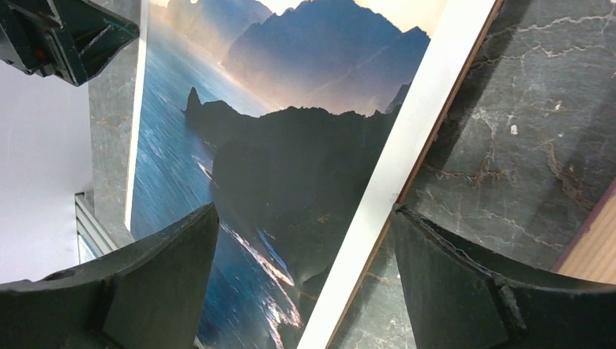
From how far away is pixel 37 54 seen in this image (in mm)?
252

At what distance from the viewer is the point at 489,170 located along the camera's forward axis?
141mm

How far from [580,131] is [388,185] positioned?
0.077m

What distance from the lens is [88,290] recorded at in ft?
0.200

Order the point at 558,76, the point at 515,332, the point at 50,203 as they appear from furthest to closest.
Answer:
the point at 50,203, the point at 558,76, the point at 515,332

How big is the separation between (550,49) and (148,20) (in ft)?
1.017

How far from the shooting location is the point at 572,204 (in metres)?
0.124

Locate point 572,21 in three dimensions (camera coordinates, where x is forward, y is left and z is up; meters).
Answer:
(0.116, -0.090, 0.052)

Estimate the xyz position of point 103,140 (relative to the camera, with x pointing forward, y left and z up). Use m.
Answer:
(0.441, 0.267, 0.044)

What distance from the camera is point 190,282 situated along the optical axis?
4.46 inches

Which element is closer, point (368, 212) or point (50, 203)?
point (368, 212)

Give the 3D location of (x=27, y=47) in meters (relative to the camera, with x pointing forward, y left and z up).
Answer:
(0.242, 0.202, 0.091)

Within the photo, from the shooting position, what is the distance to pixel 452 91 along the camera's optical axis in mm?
142

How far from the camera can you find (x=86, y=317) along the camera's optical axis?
0.060m

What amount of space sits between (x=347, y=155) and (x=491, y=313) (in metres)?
0.121

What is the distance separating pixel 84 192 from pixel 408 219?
2.038ft

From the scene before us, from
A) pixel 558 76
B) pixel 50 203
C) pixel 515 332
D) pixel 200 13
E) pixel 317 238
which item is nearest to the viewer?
pixel 515 332

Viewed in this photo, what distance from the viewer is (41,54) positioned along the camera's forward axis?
0.253 metres

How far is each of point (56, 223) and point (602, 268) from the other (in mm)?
694

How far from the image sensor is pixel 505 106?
133mm

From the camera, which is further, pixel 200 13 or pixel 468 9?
pixel 200 13

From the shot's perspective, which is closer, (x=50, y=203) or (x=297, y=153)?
(x=297, y=153)

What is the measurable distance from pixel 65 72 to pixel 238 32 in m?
0.146
